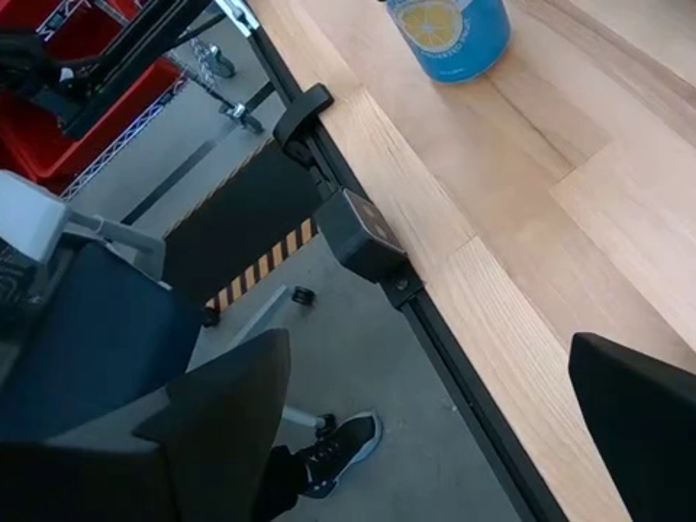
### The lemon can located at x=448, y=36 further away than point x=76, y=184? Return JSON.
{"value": false}

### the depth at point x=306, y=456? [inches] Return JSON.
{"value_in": 45.1}

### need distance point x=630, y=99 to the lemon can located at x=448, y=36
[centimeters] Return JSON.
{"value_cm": 11.4}

